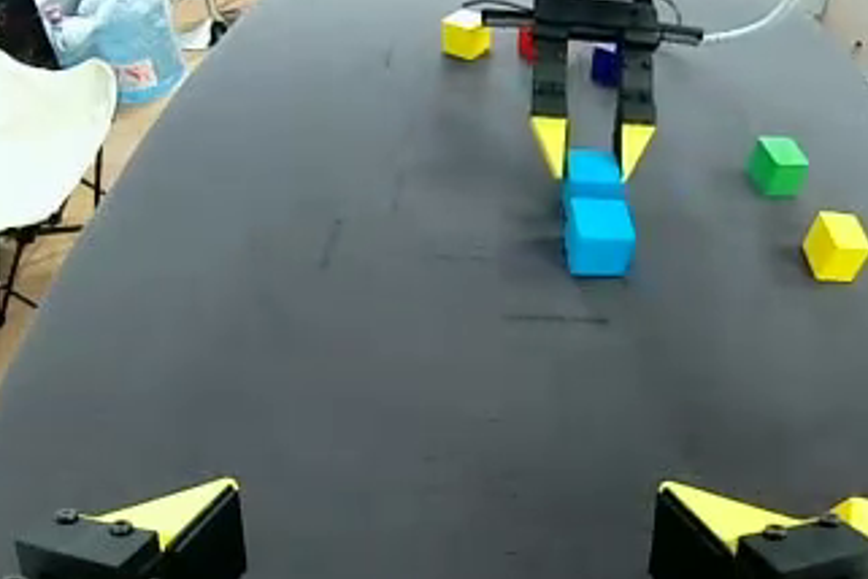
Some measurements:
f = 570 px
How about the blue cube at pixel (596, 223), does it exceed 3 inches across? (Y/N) N.
